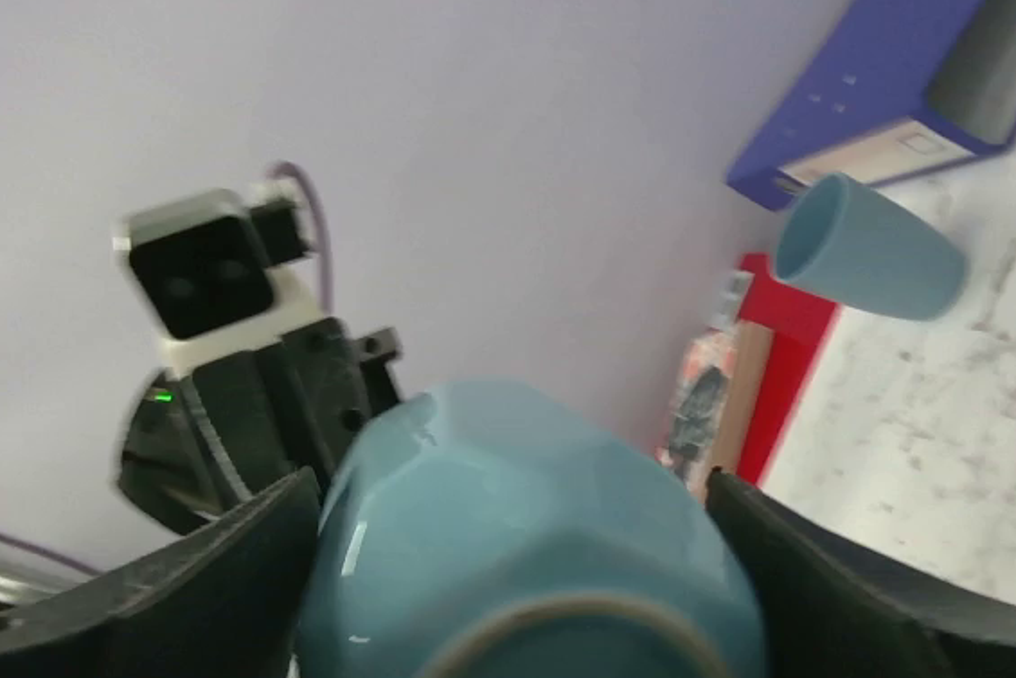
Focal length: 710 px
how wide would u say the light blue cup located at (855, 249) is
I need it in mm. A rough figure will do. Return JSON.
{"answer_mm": 66}

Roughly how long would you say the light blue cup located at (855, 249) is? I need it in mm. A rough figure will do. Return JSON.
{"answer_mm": 119}

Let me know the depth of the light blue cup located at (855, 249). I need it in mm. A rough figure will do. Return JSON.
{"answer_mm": 430}

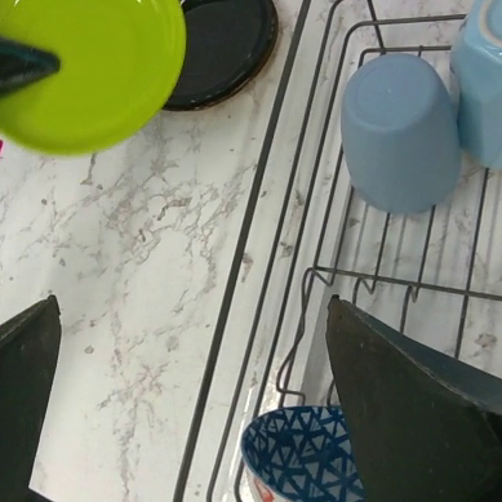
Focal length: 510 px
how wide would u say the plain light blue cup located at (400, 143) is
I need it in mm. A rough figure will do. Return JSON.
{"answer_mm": 65}

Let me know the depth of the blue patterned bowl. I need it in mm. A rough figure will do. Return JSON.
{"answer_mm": 323}

